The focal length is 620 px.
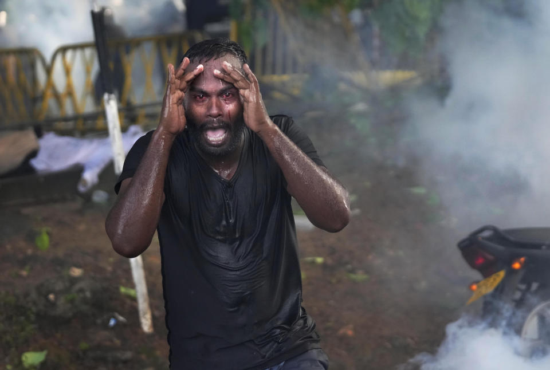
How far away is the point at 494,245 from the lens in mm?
3754

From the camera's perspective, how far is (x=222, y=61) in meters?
2.36

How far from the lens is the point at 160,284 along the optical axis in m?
5.33

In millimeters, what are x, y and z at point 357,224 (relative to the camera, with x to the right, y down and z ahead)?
(866, 413, 6523)

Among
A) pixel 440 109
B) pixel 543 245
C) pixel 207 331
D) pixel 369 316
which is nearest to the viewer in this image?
pixel 207 331

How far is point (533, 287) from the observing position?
163 inches

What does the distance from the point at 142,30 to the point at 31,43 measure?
261 centimetres

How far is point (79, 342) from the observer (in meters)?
4.44

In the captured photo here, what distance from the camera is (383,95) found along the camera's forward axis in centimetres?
950

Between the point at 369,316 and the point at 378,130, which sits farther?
the point at 378,130

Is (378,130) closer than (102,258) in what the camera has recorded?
No

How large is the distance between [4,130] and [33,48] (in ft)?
6.18

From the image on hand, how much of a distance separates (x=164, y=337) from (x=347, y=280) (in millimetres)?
1729

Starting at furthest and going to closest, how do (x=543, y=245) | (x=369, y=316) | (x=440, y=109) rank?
(x=440, y=109) > (x=369, y=316) > (x=543, y=245)

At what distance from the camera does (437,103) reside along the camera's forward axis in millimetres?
8859

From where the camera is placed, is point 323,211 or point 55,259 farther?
point 55,259

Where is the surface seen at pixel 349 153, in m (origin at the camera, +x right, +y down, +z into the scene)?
(1.03, -0.44, 8.50)

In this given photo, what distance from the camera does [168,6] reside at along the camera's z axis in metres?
13.5

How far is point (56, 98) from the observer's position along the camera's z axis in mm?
9500

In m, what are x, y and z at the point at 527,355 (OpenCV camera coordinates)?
(1.48, 1.00, 3.63)

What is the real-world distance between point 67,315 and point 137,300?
21.0 inches

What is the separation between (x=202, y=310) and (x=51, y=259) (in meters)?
3.46

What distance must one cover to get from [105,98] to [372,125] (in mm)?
5558
